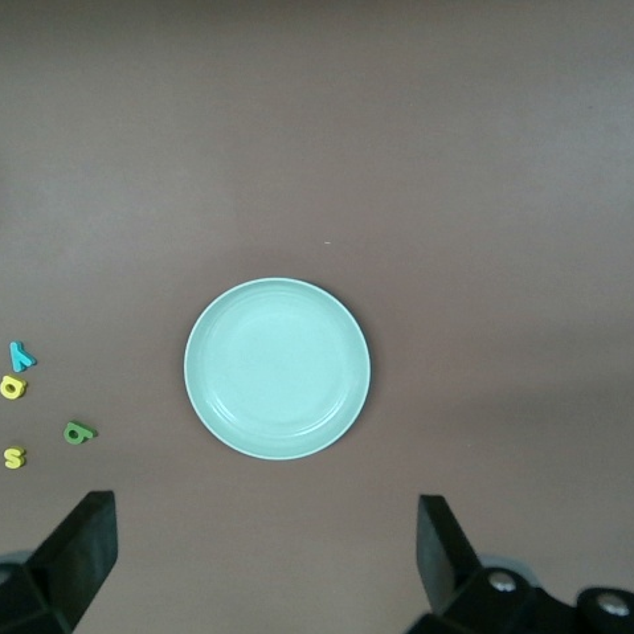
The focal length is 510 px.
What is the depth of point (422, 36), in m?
0.513
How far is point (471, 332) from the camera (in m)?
0.553
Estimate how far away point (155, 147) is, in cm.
54.4
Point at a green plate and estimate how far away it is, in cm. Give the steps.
Location: (275, 367)
Endpoints: (184, 369), (371, 369)
Size in pixels = 371 - 184 = 187 px
True size ≈ 20.1 cm
Distance = focal length * true size / size in pixels = 510 * 20.1 / 187 = 54.8 cm
